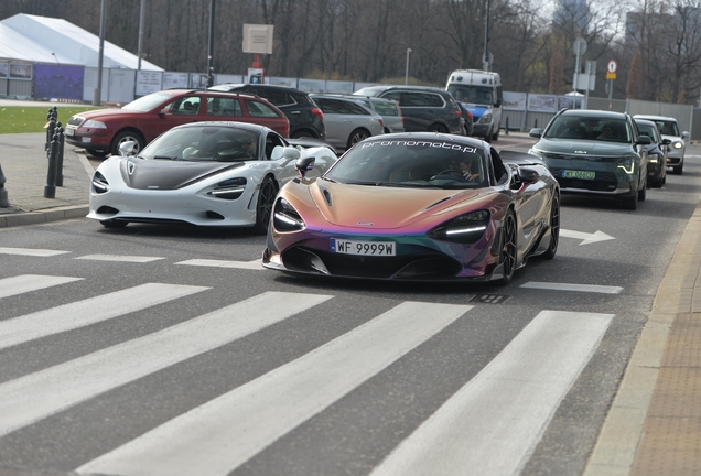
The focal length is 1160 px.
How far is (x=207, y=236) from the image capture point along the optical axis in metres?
13.0

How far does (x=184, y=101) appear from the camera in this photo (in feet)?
80.3

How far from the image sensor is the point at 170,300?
329 inches

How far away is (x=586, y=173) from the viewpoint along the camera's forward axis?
61.4 ft

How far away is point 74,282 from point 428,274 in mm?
2747

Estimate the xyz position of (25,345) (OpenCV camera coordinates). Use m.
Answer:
(-1.84, 0.61, 6.59)

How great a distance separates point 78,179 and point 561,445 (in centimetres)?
1491

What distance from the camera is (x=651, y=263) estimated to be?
469 inches

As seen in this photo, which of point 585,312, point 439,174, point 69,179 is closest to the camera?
point 585,312

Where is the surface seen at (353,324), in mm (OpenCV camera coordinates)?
(18, 571, 7676)

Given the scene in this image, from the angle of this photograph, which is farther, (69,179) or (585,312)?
(69,179)

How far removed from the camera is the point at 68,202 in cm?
1531

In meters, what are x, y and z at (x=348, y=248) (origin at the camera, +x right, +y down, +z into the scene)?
(-0.01, 0.08, 9.05)

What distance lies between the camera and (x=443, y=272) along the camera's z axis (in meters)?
9.12

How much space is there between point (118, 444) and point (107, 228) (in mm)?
8874

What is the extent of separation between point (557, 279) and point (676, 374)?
413cm

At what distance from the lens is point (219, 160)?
1355cm

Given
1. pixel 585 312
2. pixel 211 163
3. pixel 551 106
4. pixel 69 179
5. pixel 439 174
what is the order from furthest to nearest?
1. pixel 551 106
2. pixel 69 179
3. pixel 211 163
4. pixel 439 174
5. pixel 585 312

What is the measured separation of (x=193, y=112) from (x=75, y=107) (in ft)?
98.7

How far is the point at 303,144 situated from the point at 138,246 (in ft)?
19.0

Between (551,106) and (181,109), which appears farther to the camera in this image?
(551,106)

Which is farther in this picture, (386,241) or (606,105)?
(606,105)

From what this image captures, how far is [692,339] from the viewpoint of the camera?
7.31 m
